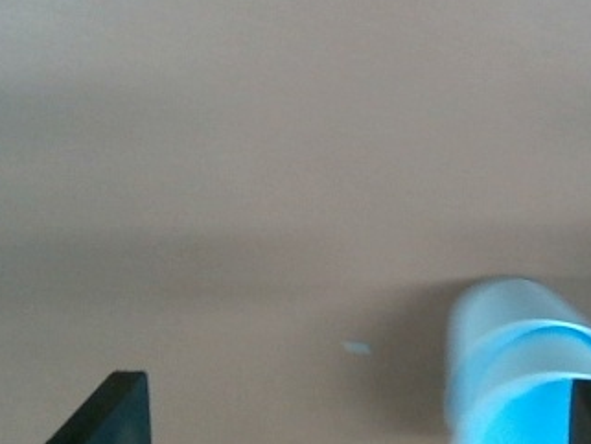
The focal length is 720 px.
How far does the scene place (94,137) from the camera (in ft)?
1.228

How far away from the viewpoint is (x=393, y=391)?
0.397 m

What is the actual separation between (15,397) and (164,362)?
83mm

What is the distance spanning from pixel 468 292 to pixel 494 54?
4.95 inches

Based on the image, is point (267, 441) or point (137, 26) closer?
point (137, 26)

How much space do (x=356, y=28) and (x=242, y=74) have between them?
61mm

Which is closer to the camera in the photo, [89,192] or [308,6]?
[308,6]

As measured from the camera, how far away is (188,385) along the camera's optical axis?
1.336 feet

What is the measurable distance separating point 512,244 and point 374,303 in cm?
7.9

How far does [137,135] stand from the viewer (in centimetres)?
37.2

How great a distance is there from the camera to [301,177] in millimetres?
369

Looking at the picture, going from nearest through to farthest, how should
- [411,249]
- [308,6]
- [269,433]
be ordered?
[308,6] → [411,249] → [269,433]

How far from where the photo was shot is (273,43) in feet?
1.153

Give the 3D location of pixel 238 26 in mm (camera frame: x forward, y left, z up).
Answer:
(351, 28, 96)

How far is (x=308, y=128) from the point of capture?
0.361 meters

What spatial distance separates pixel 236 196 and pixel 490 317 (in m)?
0.141

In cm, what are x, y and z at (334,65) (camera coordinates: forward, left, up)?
(35.1, -1.9, 7.8)

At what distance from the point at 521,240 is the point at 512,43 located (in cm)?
10.3

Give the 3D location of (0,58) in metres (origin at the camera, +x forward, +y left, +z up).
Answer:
(0.368, 0.143, 0.081)

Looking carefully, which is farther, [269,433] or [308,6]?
[269,433]

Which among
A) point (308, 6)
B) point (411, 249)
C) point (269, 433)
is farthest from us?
point (269, 433)

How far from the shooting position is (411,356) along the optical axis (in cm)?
39.0

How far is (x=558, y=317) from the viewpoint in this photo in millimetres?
307
